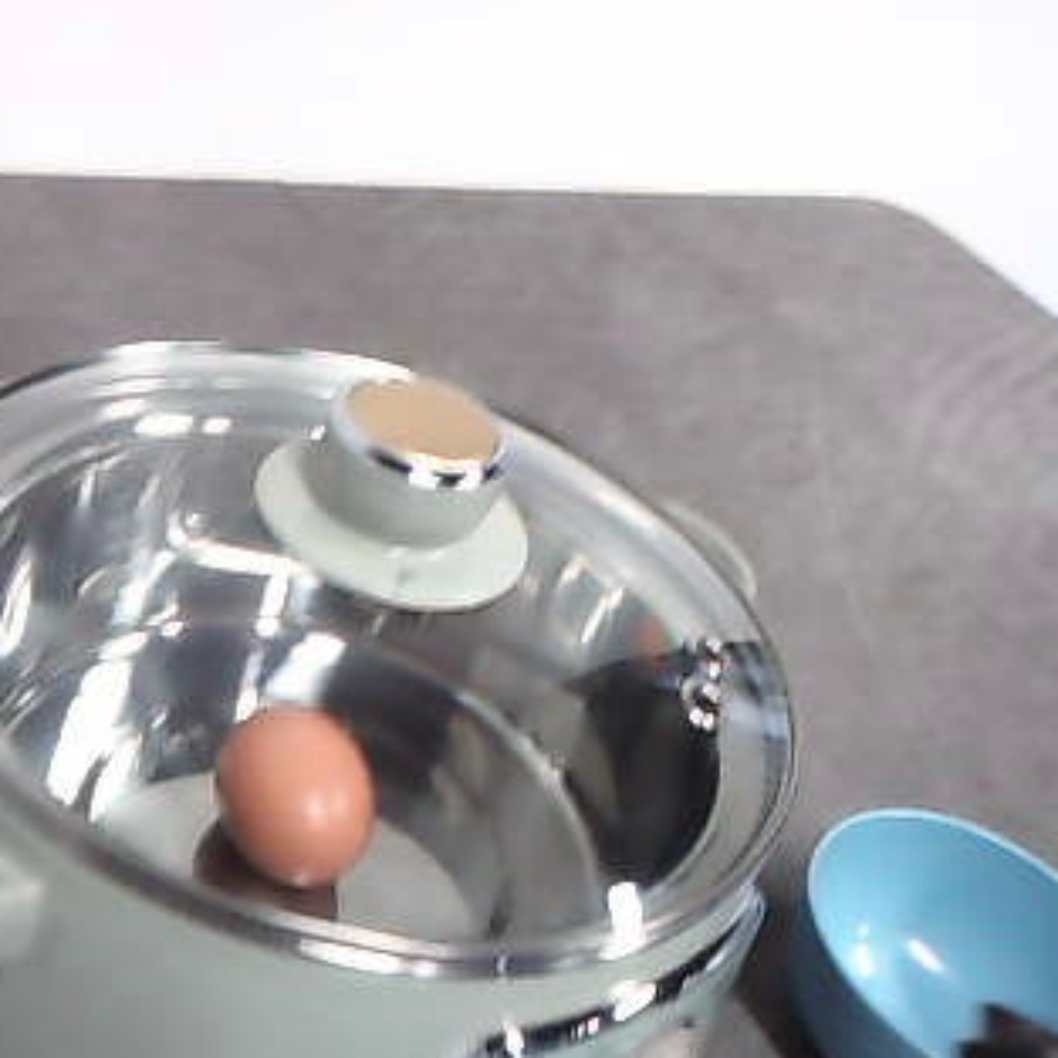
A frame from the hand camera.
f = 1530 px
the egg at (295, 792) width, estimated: 4.4 centimetres
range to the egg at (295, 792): 42.3 centimetres
